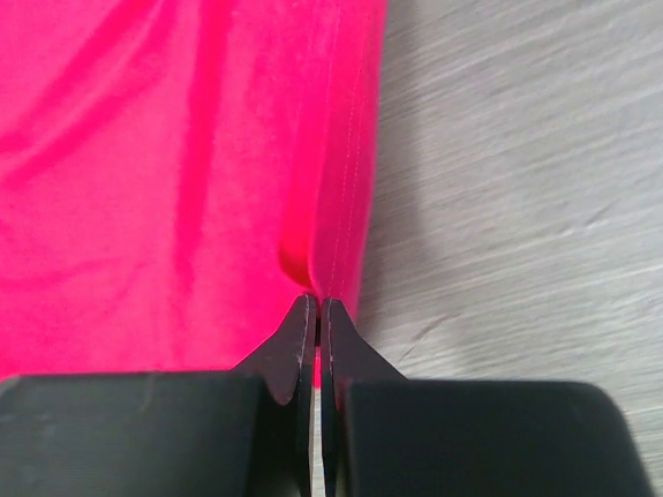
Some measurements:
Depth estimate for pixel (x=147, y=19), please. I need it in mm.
318 mm

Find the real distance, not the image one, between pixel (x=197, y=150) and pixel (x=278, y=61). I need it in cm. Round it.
8 cm

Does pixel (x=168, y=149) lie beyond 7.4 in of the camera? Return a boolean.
true

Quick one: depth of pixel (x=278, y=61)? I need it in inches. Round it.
11 in

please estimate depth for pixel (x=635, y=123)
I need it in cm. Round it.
22 cm

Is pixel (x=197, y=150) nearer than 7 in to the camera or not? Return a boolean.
false

